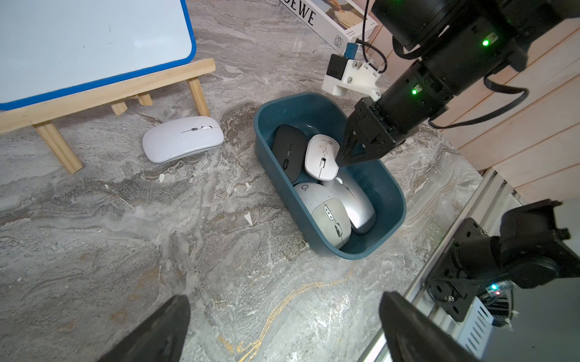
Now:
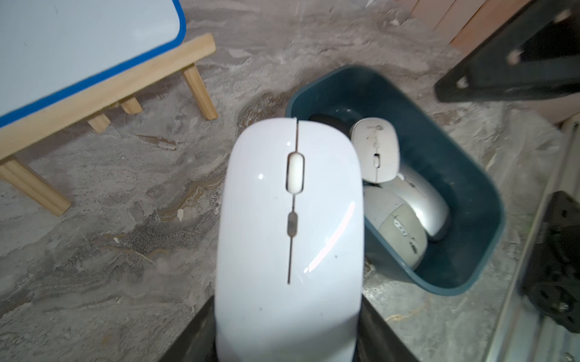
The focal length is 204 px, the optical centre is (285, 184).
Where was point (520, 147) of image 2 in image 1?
[445, 180]
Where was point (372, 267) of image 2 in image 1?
[307, 244]
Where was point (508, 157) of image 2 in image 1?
[434, 186]
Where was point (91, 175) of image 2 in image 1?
[96, 136]
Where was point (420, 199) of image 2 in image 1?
[351, 199]
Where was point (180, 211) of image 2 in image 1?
[162, 175]
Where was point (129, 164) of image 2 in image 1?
[128, 134]
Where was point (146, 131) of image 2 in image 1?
[147, 112]
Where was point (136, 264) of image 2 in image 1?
[119, 206]
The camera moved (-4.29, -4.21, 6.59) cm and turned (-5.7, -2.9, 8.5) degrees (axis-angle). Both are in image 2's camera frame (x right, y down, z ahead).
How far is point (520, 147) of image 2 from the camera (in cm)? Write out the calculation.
Match in image 1: (445, 180)
Lens distortion: small
With the camera's turn undone = (445, 180) rotated by (5.7, 2.9, -8.5) degrees = (461, 133)
Disparity in x = 461 - 520 = -59 px
Pixels from centre = 461 - 285 = 176 px
Depth = (focal length · move right - pixels from centre · move ahead) / disparity = (204 · (-4.29) - 176 · 6.59) / (-59) = (-875.16 - 1159.84) / (-59) = -2035 / (-59) = 34.5 cm
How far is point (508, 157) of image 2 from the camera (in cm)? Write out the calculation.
Match in image 1: (434, 186)
Lens distortion: small
With the camera's turn undone = (434, 186) rotated by (5.7, 2.9, -8.5) degrees = (449, 141)
Disparity in x = 449 - 508 = -59 px
Pixels from centre = 449 - 285 = 164 px
Depth = (focal length · move right - pixels from centre · move ahead) / disparity = (204 · (-4.29) - 164 · 6.59) / (-59) = (-875.16 - 1080.76) / (-59) = -1955.92 / (-59) = 33.2 cm
